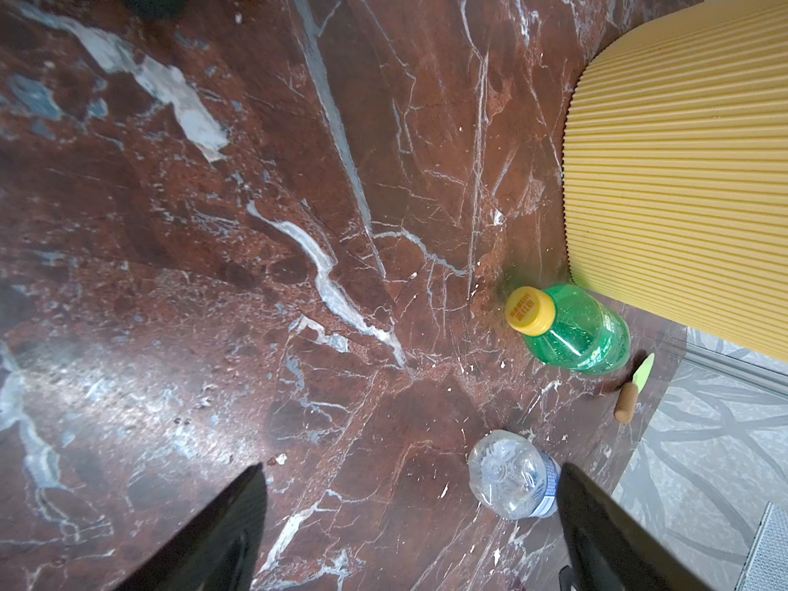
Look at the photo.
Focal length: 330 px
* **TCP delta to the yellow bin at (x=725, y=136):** 17.6 cm right, 7.9 cm up and 13.6 cm forward
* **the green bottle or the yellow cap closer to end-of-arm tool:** the yellow cap
